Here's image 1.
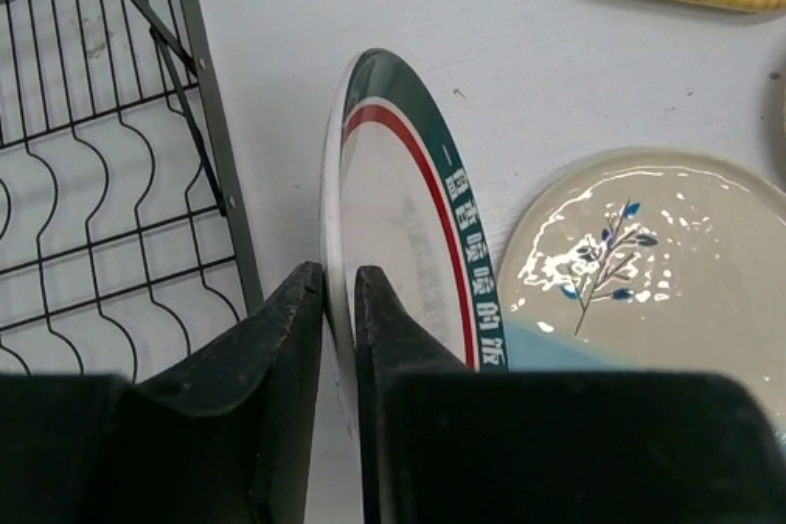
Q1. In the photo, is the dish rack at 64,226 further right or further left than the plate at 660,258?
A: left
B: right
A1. A

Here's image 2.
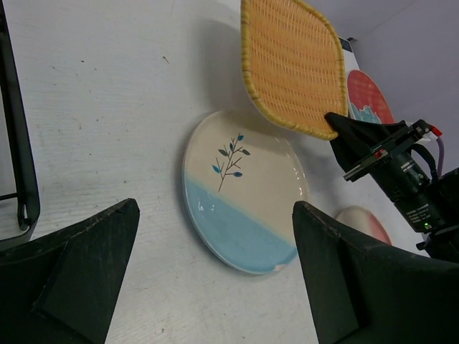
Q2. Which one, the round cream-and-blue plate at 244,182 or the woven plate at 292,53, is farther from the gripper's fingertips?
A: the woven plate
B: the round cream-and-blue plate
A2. A

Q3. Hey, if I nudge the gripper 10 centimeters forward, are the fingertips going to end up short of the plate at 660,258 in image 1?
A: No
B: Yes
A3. B

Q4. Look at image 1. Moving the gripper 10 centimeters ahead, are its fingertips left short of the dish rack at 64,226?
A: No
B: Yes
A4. B

